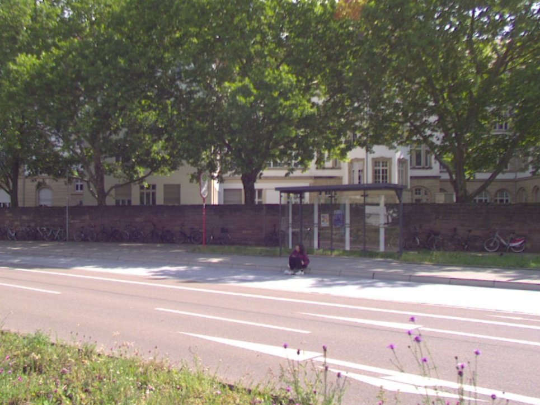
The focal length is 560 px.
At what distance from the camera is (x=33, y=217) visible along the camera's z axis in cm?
3555

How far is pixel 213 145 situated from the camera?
83.8 ft

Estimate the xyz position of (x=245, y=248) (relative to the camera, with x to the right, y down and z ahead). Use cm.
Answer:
(-124, 214, 2687)

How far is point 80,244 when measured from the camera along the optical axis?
1259 inches

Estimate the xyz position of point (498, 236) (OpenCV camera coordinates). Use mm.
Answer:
(10363, 1511, 27430)

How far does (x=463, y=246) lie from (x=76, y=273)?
18639 mm

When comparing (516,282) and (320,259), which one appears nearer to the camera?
(516,282)

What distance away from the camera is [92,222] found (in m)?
33.6

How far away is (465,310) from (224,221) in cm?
2104

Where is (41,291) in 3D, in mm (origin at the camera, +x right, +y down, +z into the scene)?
(-4879, 1844, 11385)

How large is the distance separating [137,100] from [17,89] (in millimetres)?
6442

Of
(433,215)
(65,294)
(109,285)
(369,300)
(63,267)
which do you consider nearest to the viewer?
(65,294)

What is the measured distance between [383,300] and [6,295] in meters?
7.63

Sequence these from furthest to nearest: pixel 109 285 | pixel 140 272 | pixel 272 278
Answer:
pixel 140 272
pixel 272 278
pixel 109 285

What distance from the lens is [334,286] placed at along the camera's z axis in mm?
14486

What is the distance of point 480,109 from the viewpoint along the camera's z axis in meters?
27.7

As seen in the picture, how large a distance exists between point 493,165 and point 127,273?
2255cm

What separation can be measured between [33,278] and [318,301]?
7931mm

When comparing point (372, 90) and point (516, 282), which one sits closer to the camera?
point (516, 282)

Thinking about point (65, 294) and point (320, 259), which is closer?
point (65, 294)

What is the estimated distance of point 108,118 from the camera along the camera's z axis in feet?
91.2

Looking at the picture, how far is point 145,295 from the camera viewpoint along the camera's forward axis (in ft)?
37.6

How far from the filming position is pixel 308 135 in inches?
1049
